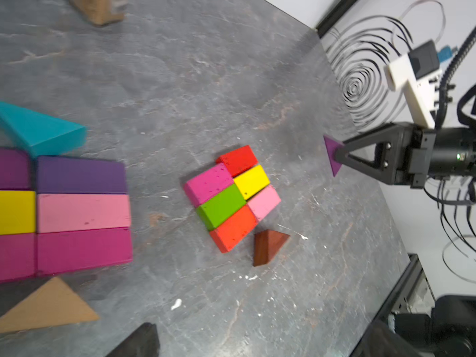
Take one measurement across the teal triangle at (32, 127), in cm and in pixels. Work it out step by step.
True span ≈ 2.9 cm
Edge pixels: (26, 150), (37, 112)
Span in the image = sqrt((37 - 26)^2 + (150 - 112)^2) = 40 px
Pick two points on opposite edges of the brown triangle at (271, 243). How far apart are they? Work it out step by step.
True span ≈ 3.5 cm
Edge pixels: (270, 260), (272, 230)
Span in the image = sqrt((272 - 270)^2 + (260 - 230)^2) = 30 px
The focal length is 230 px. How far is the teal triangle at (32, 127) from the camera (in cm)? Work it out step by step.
Distance = focal length * true span / span in the image = 230 * 2.9 / 40 = 16.7 cm
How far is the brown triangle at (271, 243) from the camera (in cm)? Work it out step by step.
Distance = focal length * true span / span in the image = 230 * 3.5 / 30 = 26.8 cm
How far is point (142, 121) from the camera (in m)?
0.26
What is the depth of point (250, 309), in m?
0.27
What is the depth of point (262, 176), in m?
0.33
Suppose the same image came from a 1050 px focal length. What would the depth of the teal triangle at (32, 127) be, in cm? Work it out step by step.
Distance = focal length * true span / span in the image = 1050 * 2.9 / 40 = 76.1 cm
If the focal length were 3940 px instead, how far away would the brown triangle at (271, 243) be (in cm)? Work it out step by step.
Distance = focal length * true span / span in the image = 3940 * 3.5 / 30 = 459.7 cm
